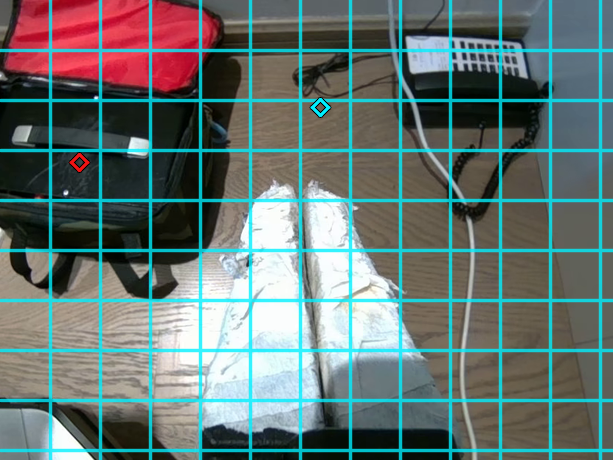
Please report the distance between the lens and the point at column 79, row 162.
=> ~24.5 inches.
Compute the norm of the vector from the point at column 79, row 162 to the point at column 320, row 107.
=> ~16.5 inches.
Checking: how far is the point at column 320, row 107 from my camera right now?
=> ~33.4 inches.
